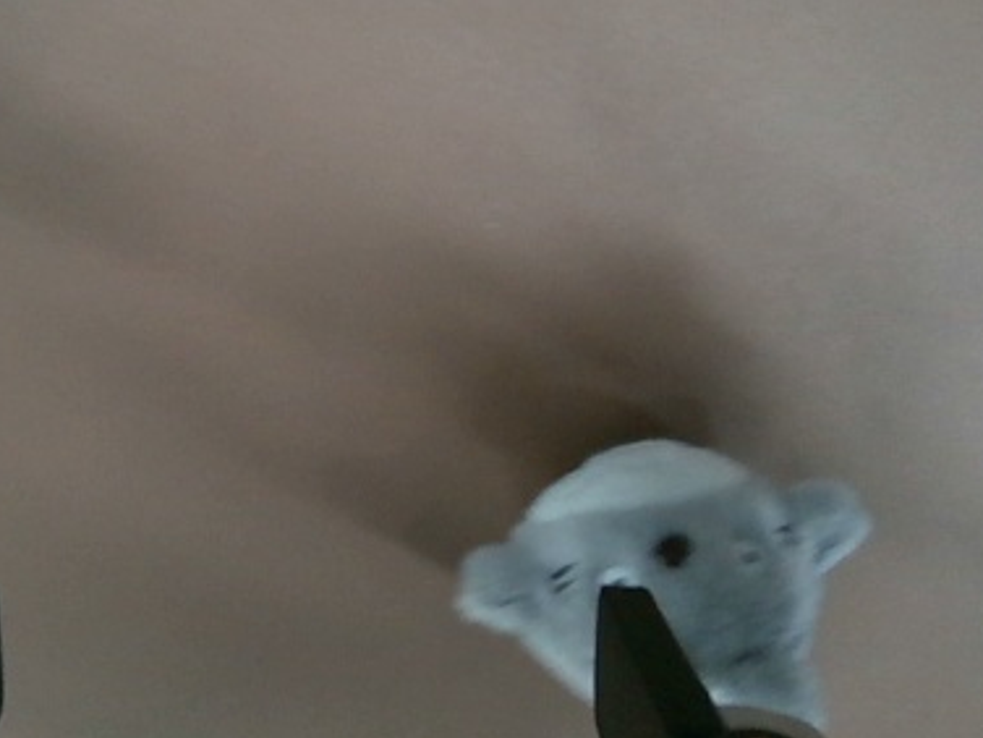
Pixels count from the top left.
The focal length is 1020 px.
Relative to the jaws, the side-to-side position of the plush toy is 121 mm right.
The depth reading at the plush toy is 302 mm.
